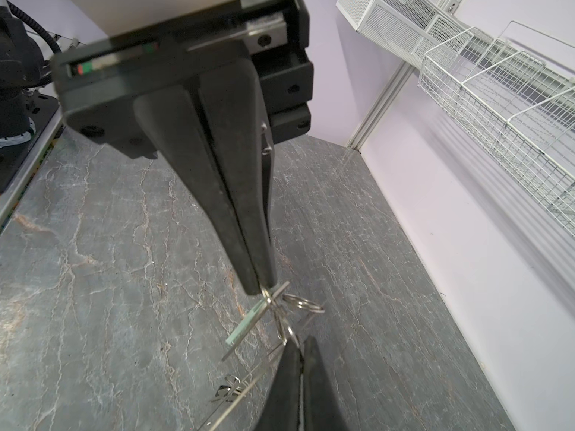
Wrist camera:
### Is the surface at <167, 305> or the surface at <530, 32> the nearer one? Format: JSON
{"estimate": "surface at <167, 305>"}

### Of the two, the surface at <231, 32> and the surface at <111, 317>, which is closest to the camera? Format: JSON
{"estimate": "surface at <231, 32>"}

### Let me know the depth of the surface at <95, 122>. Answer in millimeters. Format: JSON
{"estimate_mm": 88}

